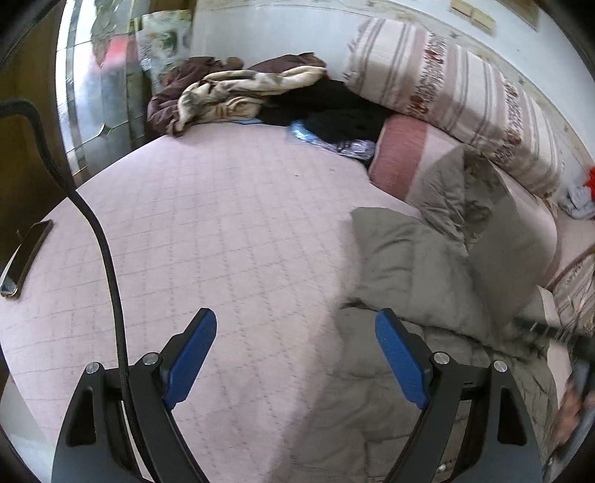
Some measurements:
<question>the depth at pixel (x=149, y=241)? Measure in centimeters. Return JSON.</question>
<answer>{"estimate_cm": 25.7}</answer>
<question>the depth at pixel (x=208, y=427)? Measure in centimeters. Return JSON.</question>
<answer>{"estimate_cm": 13.8}</answer>
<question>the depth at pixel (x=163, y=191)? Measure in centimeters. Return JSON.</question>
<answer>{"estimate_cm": 33.0}</answer>
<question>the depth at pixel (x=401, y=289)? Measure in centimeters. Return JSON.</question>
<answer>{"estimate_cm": 23.5}</answer>
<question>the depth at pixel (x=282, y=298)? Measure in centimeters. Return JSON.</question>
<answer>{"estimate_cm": 25.1}</answer>
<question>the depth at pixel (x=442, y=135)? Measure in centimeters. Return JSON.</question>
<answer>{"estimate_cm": 46.0}</answer>
